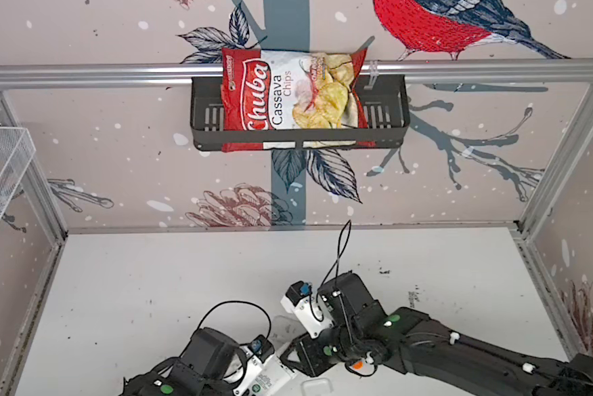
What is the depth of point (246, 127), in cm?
89.8
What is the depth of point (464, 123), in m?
1.066
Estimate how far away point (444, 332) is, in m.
0.612
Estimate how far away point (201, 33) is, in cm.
92.7
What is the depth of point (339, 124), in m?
0.889
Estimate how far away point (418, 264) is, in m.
1.178
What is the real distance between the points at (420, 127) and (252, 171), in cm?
38.8
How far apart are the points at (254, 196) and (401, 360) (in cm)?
68.4
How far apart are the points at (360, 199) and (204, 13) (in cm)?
56.4
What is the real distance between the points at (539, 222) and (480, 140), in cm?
29.7
